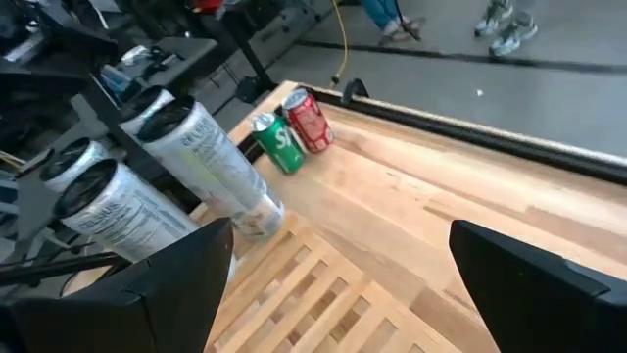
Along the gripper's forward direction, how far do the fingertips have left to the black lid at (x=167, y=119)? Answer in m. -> 0.156 m
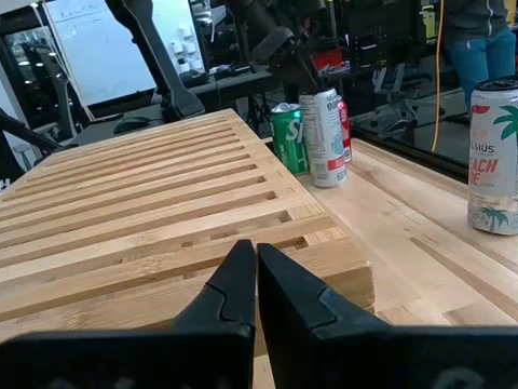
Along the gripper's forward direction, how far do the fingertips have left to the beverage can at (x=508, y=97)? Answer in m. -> 0.229 m
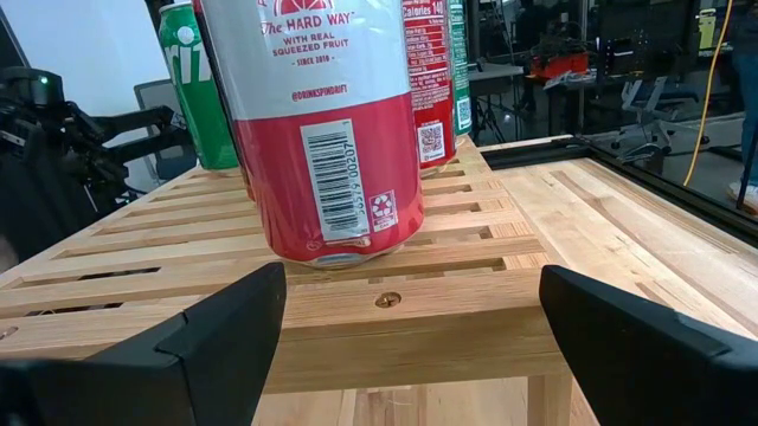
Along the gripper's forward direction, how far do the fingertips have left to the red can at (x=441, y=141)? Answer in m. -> 0.140 m
